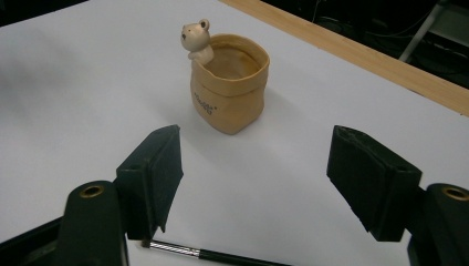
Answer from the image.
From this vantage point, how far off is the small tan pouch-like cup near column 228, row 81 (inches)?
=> 8.1 inches, roughly.
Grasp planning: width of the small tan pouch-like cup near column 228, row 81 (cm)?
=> I'd estimate 7.1 centimetres.
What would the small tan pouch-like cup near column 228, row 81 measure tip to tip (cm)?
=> It comes to about 10.2 centimetres.
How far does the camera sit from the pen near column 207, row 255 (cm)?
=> I'd estimate 18.7 centimetres.
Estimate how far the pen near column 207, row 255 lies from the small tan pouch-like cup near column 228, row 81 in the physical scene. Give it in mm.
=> Somewhere around 142 millimetres.
